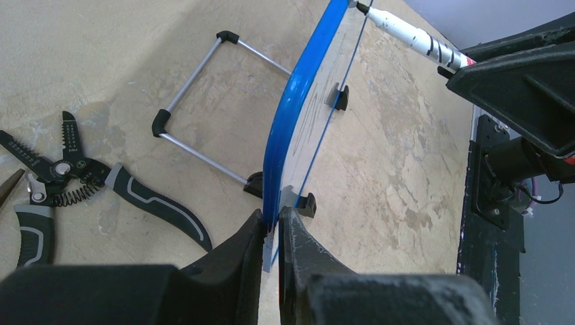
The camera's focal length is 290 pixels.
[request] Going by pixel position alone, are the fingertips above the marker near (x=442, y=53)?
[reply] No
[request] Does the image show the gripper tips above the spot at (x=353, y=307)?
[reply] Yes
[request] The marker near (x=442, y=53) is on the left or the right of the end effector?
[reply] Right
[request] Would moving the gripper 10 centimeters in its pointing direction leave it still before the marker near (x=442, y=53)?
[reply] No
